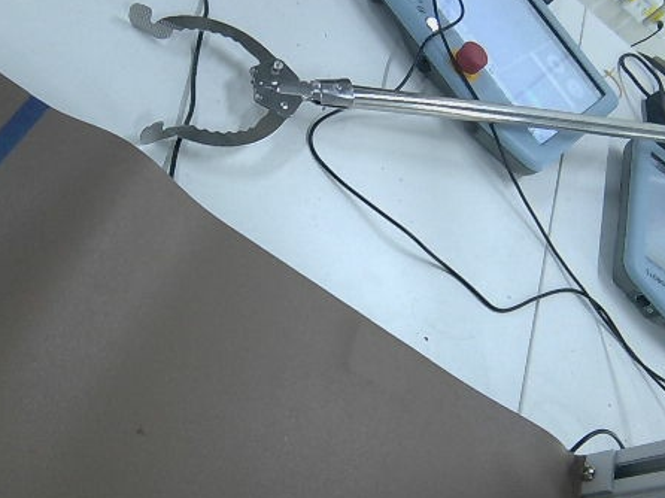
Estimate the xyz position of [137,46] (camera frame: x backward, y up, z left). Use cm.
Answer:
(-51.7, 15.2, 14.6)

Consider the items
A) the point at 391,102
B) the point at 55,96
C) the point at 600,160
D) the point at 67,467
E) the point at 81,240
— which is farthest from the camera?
the point at 600,160

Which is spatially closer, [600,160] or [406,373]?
[406,373]

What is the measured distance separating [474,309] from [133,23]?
1.168 feet

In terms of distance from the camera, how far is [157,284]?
328 millimetres

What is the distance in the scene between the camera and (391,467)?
0.355m

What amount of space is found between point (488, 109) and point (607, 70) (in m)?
0.350

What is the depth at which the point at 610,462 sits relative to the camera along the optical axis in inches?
15.74

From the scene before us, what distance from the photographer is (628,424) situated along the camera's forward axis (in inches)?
24.79

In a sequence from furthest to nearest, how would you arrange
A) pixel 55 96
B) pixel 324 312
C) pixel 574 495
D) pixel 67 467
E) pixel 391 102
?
pixel 391 102 > pixel 55 96 > pixel 574 495 > pixel 324 312 > pixel 67 467

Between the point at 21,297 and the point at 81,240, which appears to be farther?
the point at 81,240

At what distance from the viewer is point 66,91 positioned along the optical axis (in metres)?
0.469

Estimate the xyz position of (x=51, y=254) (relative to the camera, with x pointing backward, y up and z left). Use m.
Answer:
(-0.305, -0.002, 0.126)

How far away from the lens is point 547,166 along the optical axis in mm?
735

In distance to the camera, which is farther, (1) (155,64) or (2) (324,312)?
(1) (155,64)

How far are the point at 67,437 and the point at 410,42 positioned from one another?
53.2 centimetres

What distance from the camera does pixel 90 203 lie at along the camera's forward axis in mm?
325

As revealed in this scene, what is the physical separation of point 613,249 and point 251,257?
49.7cm

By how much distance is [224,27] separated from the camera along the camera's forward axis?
54.7 centimetres

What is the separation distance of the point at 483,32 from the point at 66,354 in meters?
0.572

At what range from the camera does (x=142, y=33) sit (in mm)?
525

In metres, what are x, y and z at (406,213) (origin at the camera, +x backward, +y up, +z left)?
(-0.595, 0.030, -0.063)

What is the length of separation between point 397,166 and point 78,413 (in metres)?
0.395
